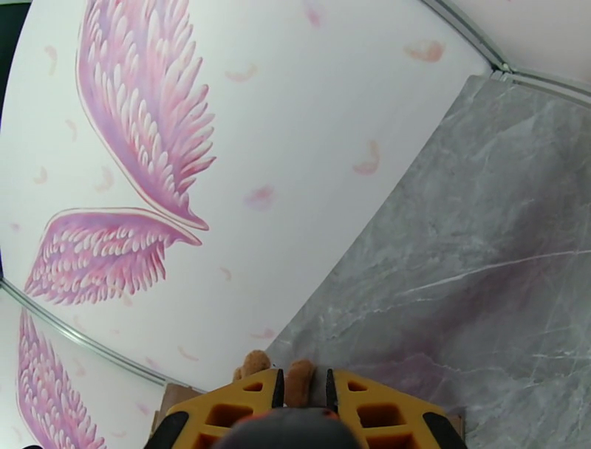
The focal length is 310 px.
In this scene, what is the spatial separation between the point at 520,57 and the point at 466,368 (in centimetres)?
46.1

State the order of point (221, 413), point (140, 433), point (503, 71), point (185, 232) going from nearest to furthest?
point (221, 413) < point (503, 71) < point (185, 232) < point (140, 433)

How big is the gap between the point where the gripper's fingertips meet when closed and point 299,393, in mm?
437

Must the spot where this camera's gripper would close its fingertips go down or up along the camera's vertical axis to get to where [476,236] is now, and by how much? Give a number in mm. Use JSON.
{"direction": "up", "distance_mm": 34}

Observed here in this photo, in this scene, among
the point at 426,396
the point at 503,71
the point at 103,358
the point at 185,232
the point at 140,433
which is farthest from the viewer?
the point at 103,358

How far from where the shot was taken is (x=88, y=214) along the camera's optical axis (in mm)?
585

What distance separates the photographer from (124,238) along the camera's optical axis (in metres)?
0.616

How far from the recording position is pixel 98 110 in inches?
18.65

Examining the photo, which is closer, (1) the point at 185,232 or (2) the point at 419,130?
(2) the point at 419,130

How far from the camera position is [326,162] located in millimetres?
541

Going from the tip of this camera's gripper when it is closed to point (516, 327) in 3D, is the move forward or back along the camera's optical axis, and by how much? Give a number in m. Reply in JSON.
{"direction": "forward", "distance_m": 0.131}

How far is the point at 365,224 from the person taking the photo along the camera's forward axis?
59.8cm

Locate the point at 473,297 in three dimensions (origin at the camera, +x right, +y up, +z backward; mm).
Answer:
(182, -78, -290)

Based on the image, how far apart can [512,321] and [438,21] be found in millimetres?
476

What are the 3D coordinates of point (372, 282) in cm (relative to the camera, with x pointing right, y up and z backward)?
(11.2, -9.3, -49.0)

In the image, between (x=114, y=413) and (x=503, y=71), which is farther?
(x=114, y=413)

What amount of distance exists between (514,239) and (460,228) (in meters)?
0.092

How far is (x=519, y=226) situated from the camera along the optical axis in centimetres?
26.8

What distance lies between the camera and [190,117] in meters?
0.497

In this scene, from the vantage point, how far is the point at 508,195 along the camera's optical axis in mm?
299

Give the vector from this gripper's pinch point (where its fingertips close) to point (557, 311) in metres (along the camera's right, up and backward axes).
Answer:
(0.215, -0.025, -0.096)

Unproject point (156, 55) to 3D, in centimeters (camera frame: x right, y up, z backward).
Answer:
(-25.5, 29.4, -43.5)

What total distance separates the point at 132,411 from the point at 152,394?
10.4 cm

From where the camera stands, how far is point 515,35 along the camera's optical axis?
0.301 meters

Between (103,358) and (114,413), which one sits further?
(103,358)

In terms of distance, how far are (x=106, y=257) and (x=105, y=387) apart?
0.463 m

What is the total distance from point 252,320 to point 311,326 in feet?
0.599
